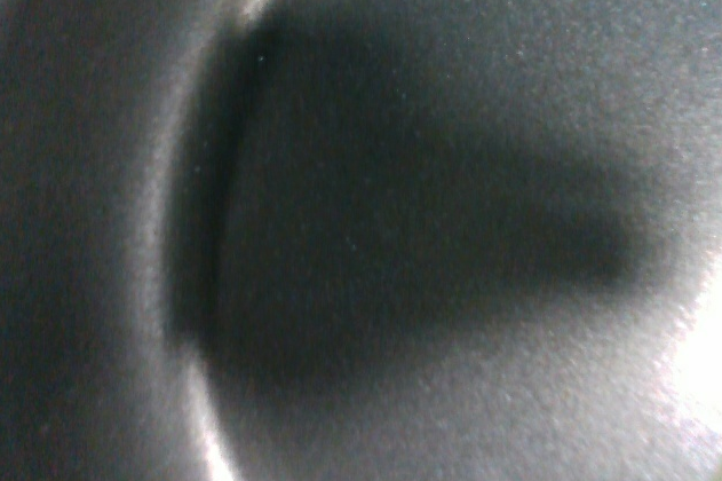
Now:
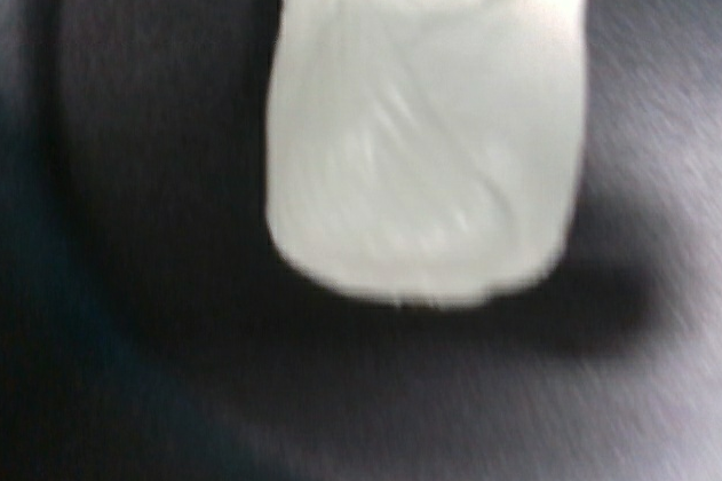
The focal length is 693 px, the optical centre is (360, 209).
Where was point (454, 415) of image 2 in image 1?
out of view
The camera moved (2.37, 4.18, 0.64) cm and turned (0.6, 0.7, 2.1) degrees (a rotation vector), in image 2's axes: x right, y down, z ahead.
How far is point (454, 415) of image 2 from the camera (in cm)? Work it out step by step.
Same point in image 1: out of view, so can't triangulate
Estimated depth ~ 11.8 cm
